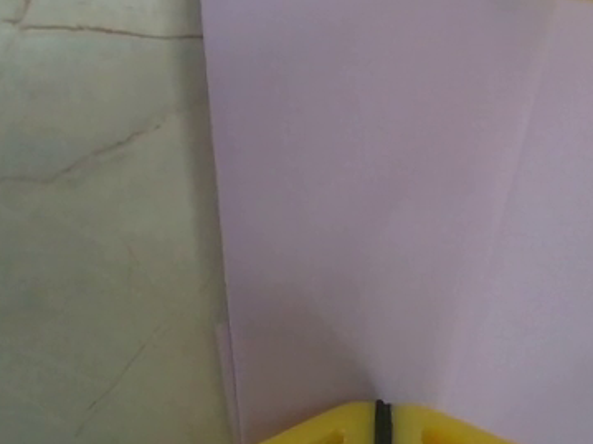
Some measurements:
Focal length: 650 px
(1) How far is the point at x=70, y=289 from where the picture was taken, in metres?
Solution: Maybe 0.081 m.
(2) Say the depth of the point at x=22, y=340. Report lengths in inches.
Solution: 3.2 in, roughly.
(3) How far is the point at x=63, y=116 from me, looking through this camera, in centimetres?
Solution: Somewhere near 7.8 cm.
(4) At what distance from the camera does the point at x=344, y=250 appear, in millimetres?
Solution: Estimated at 90 mm.
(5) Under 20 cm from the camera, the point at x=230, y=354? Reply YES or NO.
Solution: YES
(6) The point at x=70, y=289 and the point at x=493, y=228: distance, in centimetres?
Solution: Somewhere around 5.9 cm.
